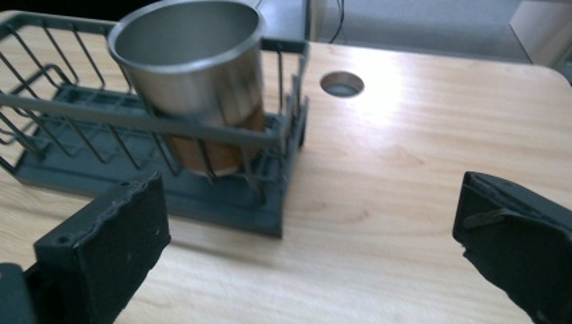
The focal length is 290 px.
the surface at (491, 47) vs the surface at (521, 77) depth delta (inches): 49
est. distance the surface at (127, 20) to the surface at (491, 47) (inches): 77
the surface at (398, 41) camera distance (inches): 65
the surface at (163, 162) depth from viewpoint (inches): 9
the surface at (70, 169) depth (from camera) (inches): 9
